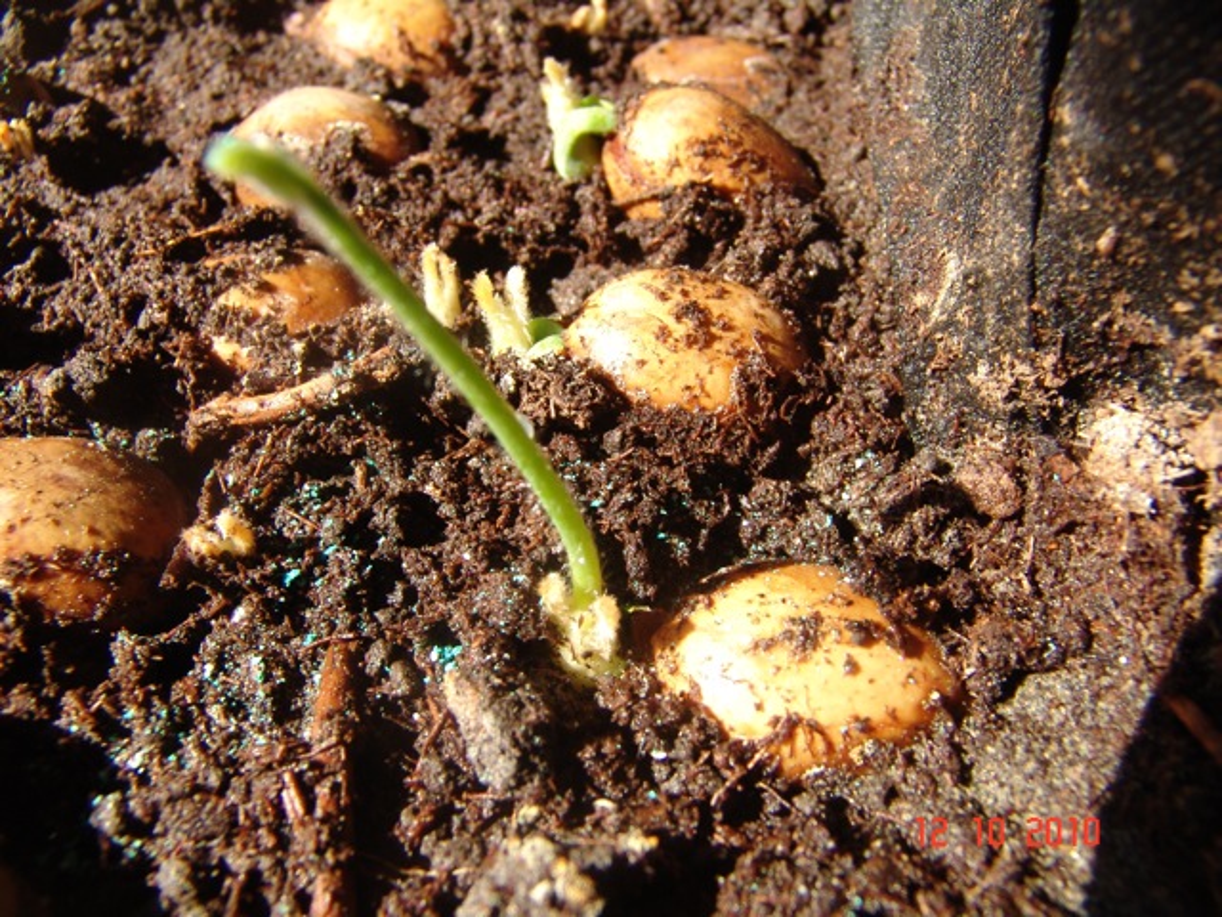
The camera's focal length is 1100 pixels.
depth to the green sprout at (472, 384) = 9.6 centimeters
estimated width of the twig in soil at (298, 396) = 0.3 centimeters
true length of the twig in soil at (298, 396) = 2.8 centimeters
